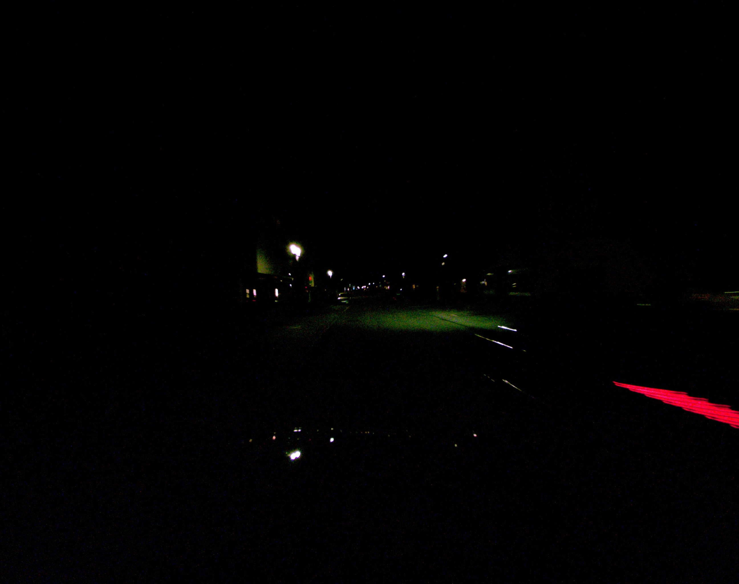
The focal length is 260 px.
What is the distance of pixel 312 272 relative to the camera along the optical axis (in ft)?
120

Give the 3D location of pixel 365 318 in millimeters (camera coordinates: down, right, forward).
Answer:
(1453, -315, 16036)

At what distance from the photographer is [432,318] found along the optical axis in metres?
14.7

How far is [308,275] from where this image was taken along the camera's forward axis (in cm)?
3367

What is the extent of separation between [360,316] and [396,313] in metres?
3.20

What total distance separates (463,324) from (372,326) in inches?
165

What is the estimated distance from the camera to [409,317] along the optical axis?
52.1 ft

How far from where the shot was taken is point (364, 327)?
39.6 ft

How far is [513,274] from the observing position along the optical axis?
850 inches

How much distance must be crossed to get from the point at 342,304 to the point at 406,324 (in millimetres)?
20927

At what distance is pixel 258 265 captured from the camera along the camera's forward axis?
1747 cm

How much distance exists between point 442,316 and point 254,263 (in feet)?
41.5

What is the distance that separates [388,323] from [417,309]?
8369 mm

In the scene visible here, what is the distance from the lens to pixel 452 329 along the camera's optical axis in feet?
35.0

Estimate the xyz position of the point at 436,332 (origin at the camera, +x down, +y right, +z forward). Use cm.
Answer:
(146, 254, 1004)

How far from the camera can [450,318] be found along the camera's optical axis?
46.7 ft

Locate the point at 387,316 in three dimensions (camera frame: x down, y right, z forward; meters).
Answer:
(1.41, 1.04, 16.71)
